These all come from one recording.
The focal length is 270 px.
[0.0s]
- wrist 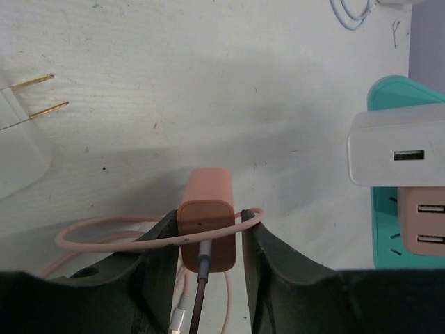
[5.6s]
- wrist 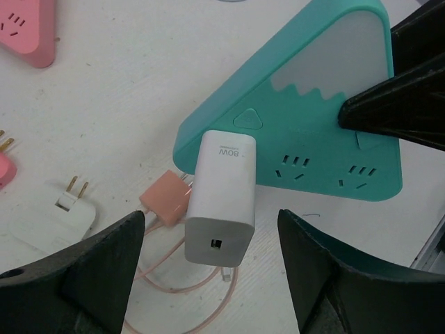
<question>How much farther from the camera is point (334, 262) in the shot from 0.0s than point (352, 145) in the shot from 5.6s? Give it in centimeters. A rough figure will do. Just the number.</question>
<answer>22</answer>
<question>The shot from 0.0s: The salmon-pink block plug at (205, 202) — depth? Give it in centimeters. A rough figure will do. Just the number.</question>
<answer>12</answer>
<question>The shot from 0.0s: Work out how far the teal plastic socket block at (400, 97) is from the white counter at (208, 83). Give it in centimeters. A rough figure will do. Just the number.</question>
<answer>13</answer>
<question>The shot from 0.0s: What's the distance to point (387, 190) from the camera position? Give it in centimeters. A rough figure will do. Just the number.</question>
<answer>18</answer>
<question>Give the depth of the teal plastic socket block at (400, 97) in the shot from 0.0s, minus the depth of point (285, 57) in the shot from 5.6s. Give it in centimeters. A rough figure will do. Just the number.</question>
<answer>5</answer>
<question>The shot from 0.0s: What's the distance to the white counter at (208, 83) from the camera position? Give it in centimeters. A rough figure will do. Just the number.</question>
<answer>20</answer>
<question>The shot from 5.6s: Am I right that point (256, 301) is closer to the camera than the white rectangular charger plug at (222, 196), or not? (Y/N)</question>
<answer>N</answer>
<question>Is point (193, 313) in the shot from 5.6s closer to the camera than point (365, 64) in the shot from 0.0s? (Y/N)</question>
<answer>Y</answer>
